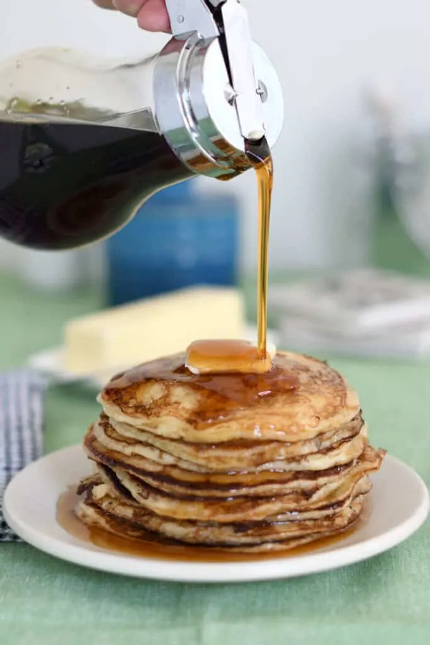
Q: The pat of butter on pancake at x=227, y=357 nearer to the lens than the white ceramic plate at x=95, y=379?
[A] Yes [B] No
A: A
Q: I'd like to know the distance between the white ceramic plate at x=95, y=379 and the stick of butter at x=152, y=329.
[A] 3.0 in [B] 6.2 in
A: A
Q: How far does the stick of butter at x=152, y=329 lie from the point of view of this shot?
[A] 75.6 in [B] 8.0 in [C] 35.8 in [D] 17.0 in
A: C
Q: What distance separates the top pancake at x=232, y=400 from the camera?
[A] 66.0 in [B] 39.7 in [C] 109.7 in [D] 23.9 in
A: D
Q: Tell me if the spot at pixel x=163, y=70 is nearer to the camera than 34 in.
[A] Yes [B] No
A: A
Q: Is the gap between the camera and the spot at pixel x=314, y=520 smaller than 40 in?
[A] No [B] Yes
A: B
